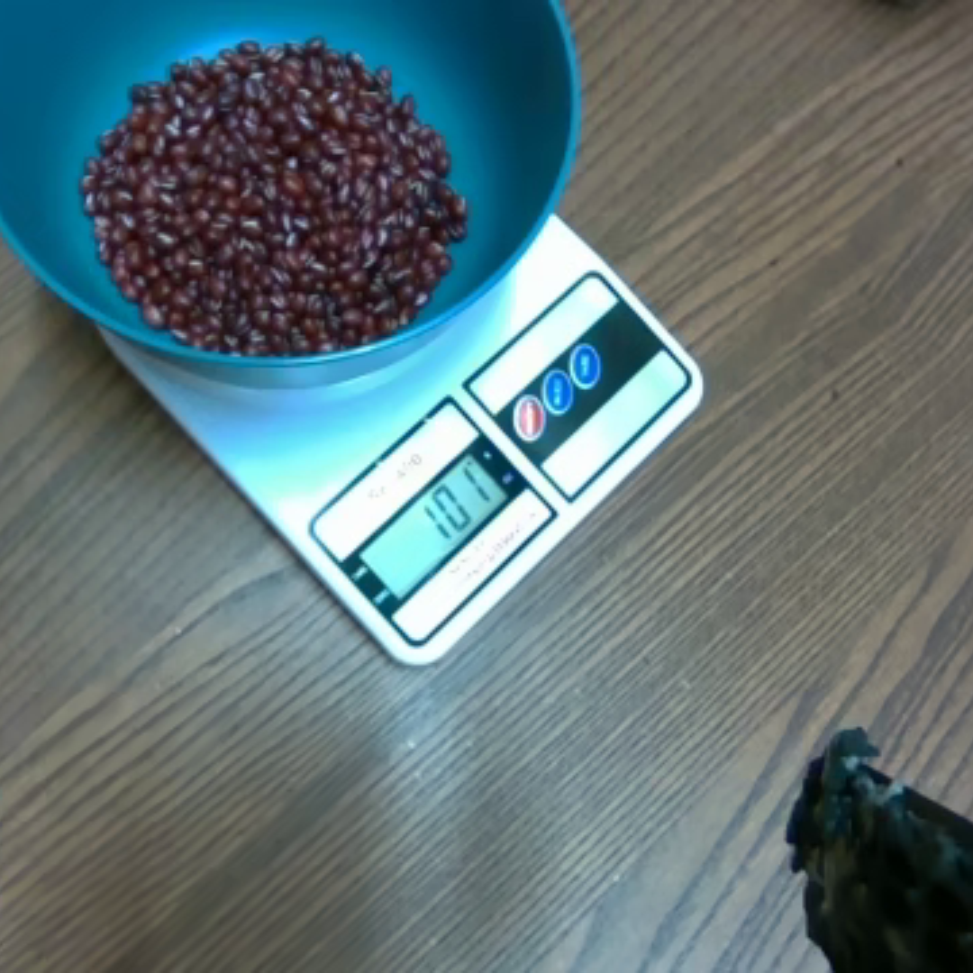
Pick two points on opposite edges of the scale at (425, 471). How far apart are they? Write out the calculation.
Physical span ≈ 15.1 cm
Edge pixels: (260, 509), (569, 227)
Span in pixels = √((569 − 260)² + (509 − 227)²) = 418 px
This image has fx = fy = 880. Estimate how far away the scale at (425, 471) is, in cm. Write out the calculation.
Depth = focal length × physical span / span in pixels = 880 × 15.1 / 418 = 31.8 cm
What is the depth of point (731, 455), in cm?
32.8
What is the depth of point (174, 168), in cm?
28.4
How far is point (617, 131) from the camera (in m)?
0.359
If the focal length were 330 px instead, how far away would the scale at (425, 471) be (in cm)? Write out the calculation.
Depth = focal length × physical span / span in pixels = 330 × 15.1 / 418 = 11.9 cm
